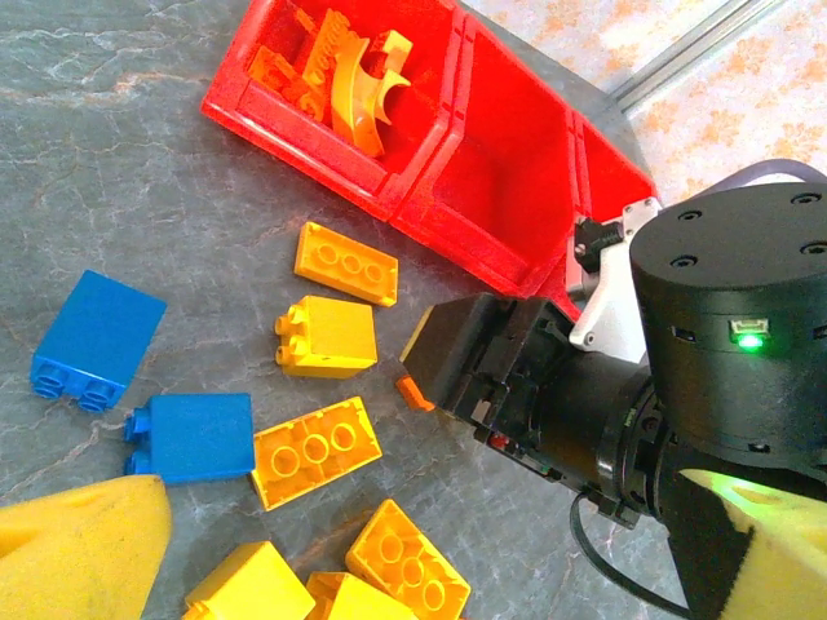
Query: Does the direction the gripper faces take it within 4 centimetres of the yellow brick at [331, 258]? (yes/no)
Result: No.
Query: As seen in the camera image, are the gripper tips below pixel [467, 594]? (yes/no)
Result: No.
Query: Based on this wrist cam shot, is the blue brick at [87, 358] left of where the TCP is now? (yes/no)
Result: Yes.
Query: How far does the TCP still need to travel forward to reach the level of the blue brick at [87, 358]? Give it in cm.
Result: The forward offset of the blue brick at [87, 358] from the gripper's fingertips along the gripper's axis is 8.5 centimetres.
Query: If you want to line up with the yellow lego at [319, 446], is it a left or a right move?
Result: The yellow lego at [319, 446] lies to the gripper's left.
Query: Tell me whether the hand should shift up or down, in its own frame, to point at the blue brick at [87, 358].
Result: To aim directly at the blue brick at [87, 358], the end effector must shift, in its own frame, down.
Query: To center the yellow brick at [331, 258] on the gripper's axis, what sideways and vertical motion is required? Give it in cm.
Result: To center the yellow brick at [331, 258] on the tool axis, the gripper moves 4.8 centimetres to the left and 3.0 centimetres down.
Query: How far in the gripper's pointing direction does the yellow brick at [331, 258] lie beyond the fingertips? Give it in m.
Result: The gripper's remaining advance to be level with the yellow brick at [331, 258] is 0.210 metres.
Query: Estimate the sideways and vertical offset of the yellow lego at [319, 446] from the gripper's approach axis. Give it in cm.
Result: To line the gripper up with the yellow lego at [319, 446] in its own frame, it should move 4.4 centimetres to the left and 8.7 centimetres down.
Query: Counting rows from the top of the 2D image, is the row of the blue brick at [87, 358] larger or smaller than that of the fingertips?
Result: The row number is smaller for the blue brick at [87, 358].
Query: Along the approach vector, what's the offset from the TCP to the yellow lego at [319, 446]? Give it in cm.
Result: The forward distance from the fingertips along the tool axis to the yellow lego at [319, 446] is 11.5 centimetres.
